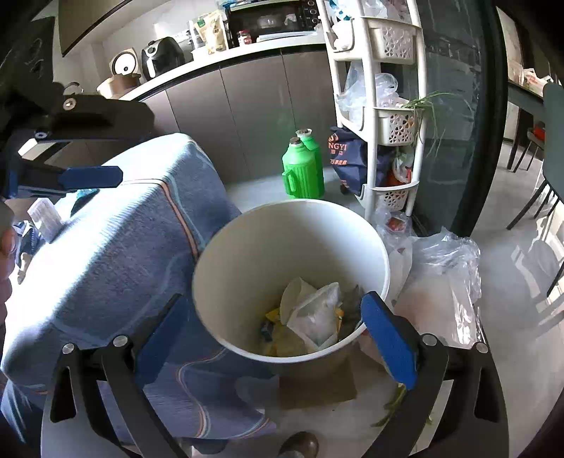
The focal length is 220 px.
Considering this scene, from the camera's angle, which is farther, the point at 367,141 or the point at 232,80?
the point at 232,80

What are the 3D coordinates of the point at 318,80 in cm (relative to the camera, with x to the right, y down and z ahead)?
(19.8, -75.3, 82.6)

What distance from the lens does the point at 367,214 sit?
2.544ft

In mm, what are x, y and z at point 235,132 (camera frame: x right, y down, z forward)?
(-212, -538, 1006)

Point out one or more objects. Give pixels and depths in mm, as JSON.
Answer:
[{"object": "trash", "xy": [314, 317], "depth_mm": 245}]

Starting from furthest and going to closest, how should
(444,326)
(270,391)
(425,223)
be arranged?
(425,223) > (270,391) > (444,326)

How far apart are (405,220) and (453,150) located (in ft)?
1.203

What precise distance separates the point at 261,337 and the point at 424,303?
385mm

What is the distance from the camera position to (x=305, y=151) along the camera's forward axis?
76.8cm

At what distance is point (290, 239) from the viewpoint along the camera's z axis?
299 mm

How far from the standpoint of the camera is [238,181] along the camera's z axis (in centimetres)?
120.7

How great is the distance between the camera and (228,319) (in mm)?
242

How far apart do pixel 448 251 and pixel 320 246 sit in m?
0.475

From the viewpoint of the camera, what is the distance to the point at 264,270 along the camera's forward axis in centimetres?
31.9

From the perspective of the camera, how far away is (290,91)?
2.856ft

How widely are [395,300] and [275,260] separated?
363 millimetres

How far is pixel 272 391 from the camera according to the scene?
0.395 meters

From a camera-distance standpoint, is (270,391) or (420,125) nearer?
(270,391)
